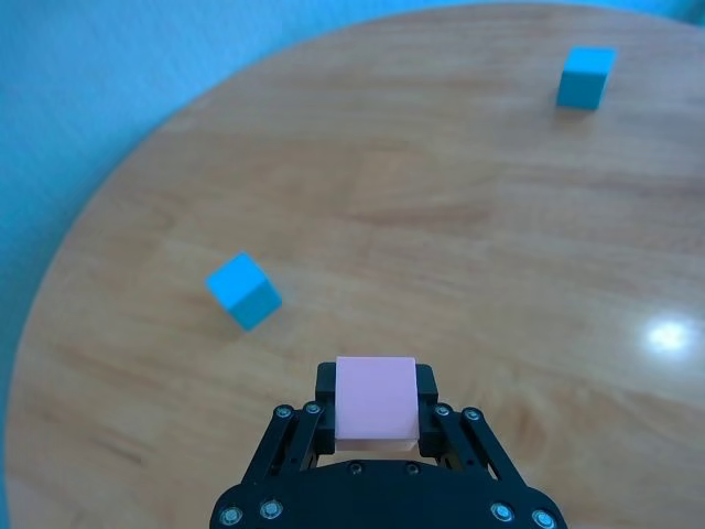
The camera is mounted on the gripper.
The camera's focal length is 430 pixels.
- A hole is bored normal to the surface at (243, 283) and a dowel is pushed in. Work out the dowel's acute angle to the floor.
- 88°
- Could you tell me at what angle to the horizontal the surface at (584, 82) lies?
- 90°
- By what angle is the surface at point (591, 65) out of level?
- 2°
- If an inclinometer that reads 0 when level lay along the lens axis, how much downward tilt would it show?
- 52°
